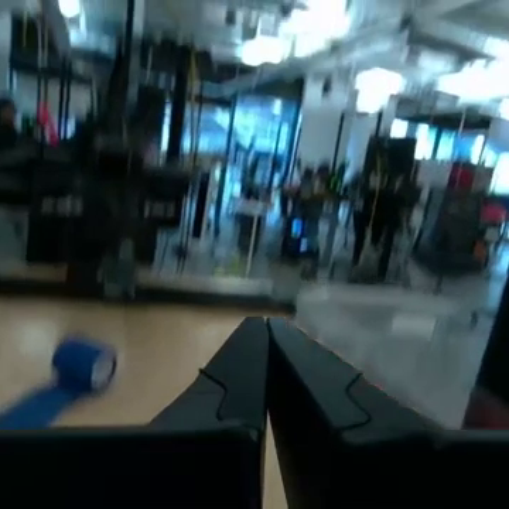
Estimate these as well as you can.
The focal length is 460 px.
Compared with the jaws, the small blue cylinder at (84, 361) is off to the left.
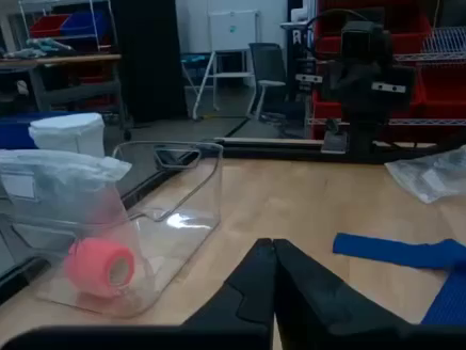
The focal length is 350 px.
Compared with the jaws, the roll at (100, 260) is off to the left.
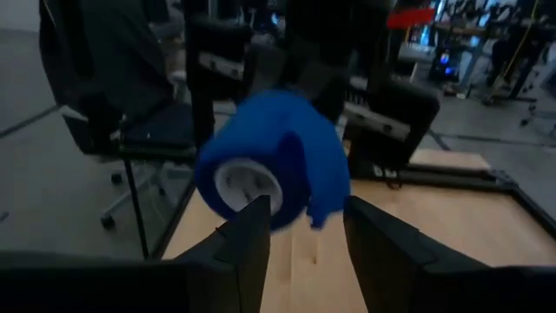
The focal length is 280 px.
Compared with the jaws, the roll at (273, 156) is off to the left.
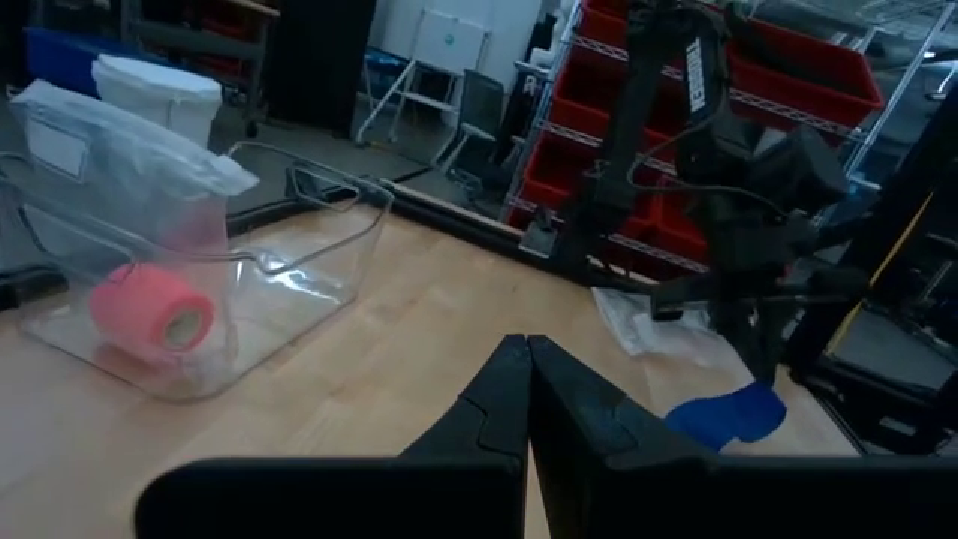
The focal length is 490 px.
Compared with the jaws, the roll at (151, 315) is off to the left.
